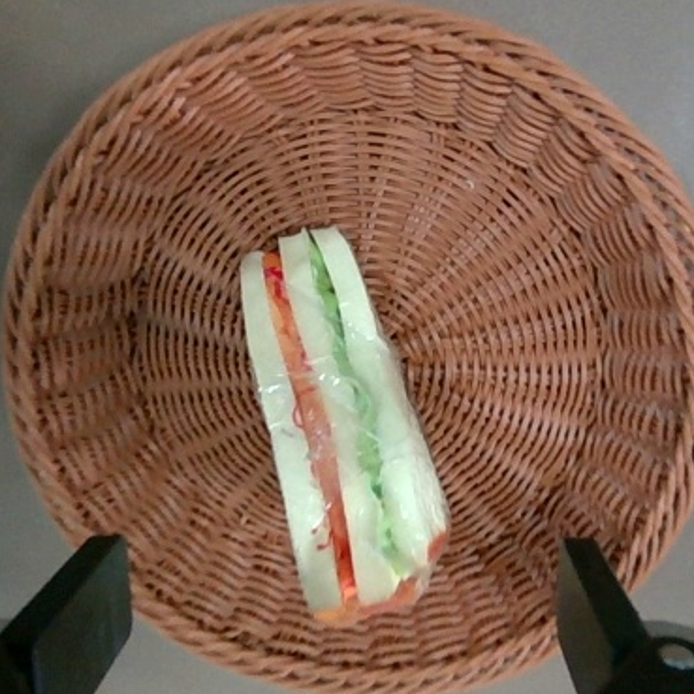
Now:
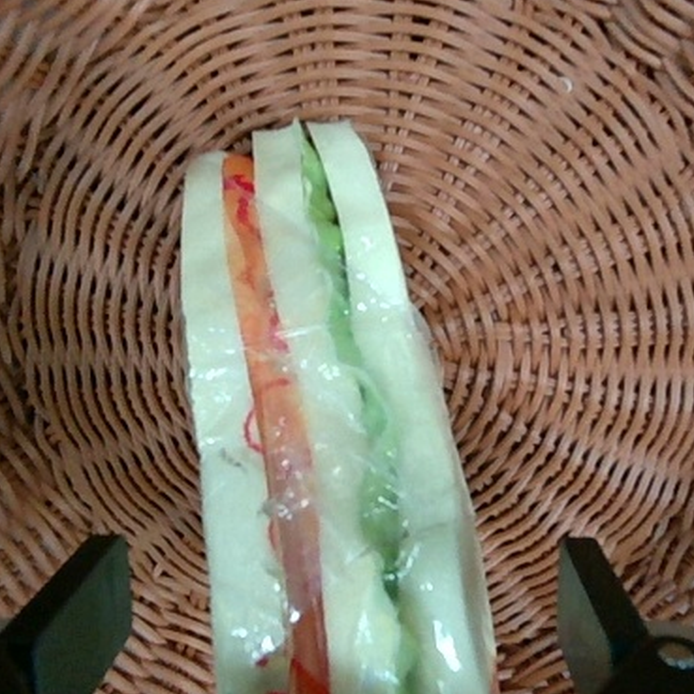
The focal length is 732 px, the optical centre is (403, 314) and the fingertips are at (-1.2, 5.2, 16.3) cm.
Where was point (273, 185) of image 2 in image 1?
[294, 271]
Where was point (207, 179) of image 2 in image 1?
[254, 271]
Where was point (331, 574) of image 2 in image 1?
[344, 485]
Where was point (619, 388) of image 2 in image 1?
[527, 371]
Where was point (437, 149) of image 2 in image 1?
[393, 235]
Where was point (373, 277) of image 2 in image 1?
[356, 324]
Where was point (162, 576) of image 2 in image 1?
[247, 523]
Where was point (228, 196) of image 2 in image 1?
[268, 281]
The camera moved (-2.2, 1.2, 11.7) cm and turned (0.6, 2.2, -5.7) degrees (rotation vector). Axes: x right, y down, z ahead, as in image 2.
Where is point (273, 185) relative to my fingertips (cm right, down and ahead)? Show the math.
Same point in image 1: (294, 271)
Lens distortion: small
Corrected for the turn = (294, 271) rotated by (-0.6, -2.2, 5.7) degrees = (270, 266)
Parallax in y = 266 - 185 = 81 px
Pixels from centre = 266 - 314 = -48 px
Depth = (focal length * move down - pixels from centre * move ahead) / parallax = (732 * 1.2 - (-48) * 11.7) / 81 = (878.4 - (-561.6)) / 81 = 1440 / 81 = 17.8 cm
Right of the camera = (x - centre x) * depth / focal length = (273 - 403) * 17.8 / 732 = -3.2 cm
Down from the camera = (y - centre y) * depth / focal length = (185 - 314) * 17.8 / 732 = -3.1 cm
Offset = (right, down, depth) - fingertips = (-3.2, -3.1, 17.8) - (-1.2, 5.2, 16.3) = (-2.0, -8.3, 1.5) cm
Between the fingers? no
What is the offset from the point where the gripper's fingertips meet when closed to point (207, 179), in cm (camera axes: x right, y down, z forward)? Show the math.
Same point in image 1: (254, 271)
Lens distortion: small
Corrected for the turn = (254, 271) rotated by (-0.6, -2.2, 5.7) degrees = (229, 262)
Parallax in y = 262 - 179 = 83 px
Pixels from centre = 262 - 314 = -52 px
Depth = (focal length * move down - pixels from centre * move ahead) / parallax = (732 * 1.2 - (-52) * 11.7) / 83 = (878.4 - (-608.4)) / 83 = 1486.8 / 83 = 17.9 cm
Right of the camera = (x - centre x) * depth / focal length = (207 - 403) * 17.9 / 732 = -4.8 cm
Down from the camera = (y - centre y) * depth / focal length = (179 - 314) * 17.9 / 732 = -3.3 cm
Offset = (right, down, depth) - fingertips = (-4.8, -3.3, 17.9) - (-1.2, 5.2, 16.3) = (-3.6, -8.5, 1.6) cm
Between the fingers? no
